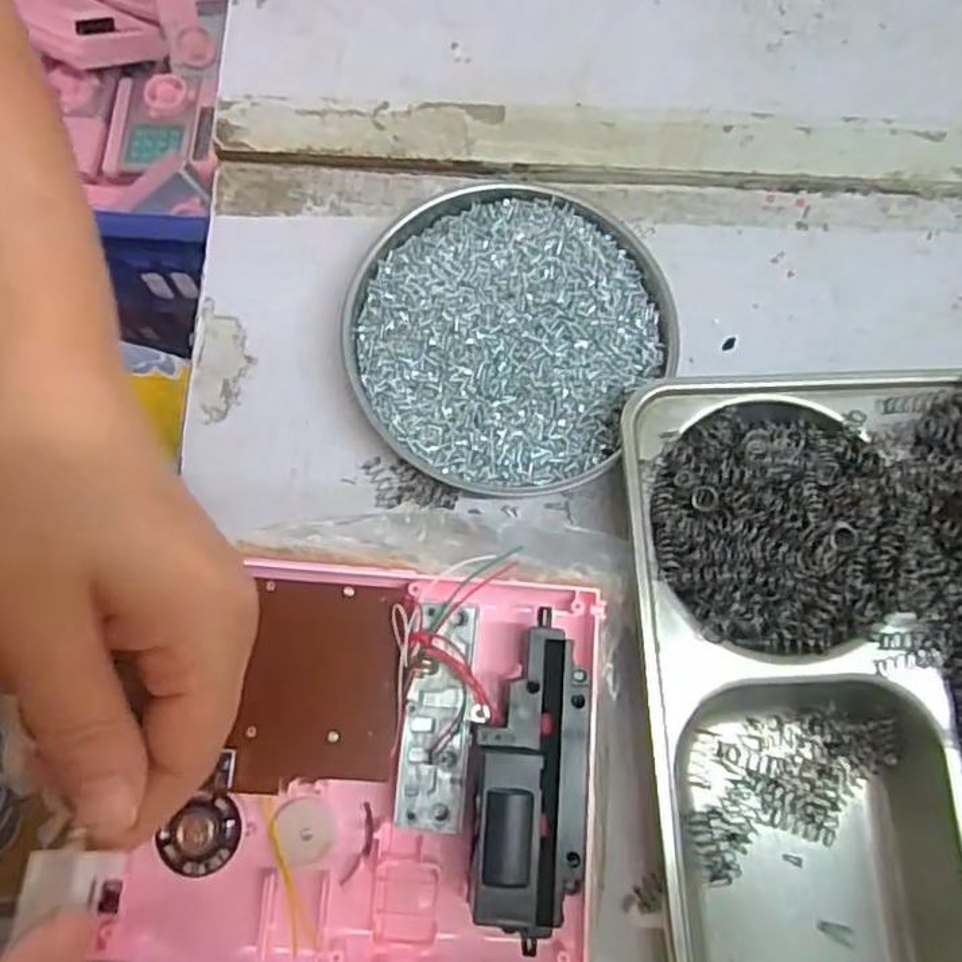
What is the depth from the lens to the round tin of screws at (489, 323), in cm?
33.3
